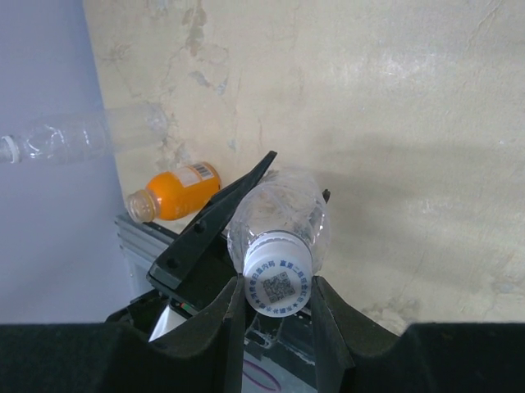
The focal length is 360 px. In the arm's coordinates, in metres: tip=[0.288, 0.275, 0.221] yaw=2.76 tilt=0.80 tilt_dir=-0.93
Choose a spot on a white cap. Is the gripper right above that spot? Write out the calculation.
White cap: at (279, 283)
Going straight down, the gripper lands at: (280, 287)
Gap right in the picture ≈ 0.000 m
Gap up in the picture ≈ 0.001 m
Picture right, in the arm's axes = (cos(yaw), sin(yaw)) = (cos(2.76), sin(2.76)) = (-0.928, 0.372)
Picture up, in the arm's axes = (-sin(yaw), cos(yaw)) = (-0.372, -0.928)
Move = gap right × picture right + gap up × picture up = 0.000 × (-0.928, 0.372) + 0.001 × (-0.372, -0.928) = (0.000, -0.001) m
New position = tip + move = (0.288, 0.275) + (0.000, -0.001) = (0.288, 0.274) m
Length of the move = √(0.000² + (-0.001)²) = 0.001 m
Lined up (within 0.02 m)? 0.001 < 0.02, so yes
